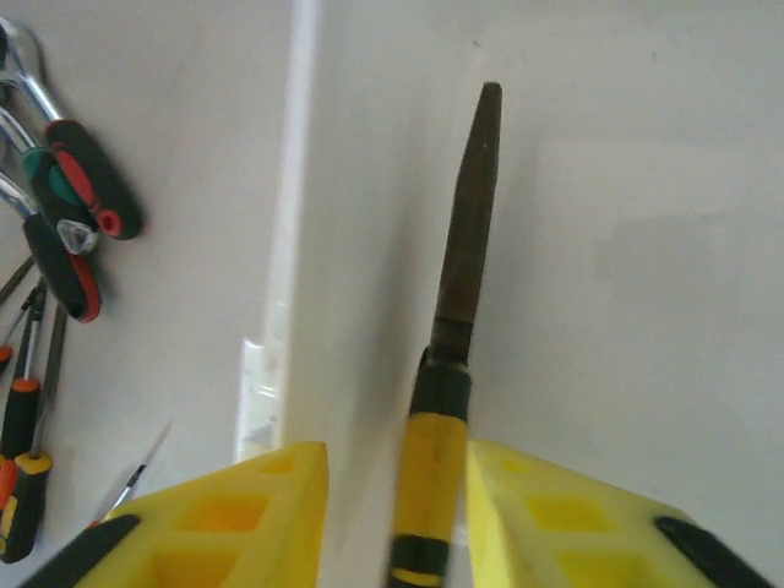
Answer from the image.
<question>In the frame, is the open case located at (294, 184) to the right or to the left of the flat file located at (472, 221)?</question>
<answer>Left</answer>
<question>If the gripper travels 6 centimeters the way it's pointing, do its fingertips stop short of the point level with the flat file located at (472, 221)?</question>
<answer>No</answer>
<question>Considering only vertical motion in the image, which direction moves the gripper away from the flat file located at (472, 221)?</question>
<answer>Down</answer>
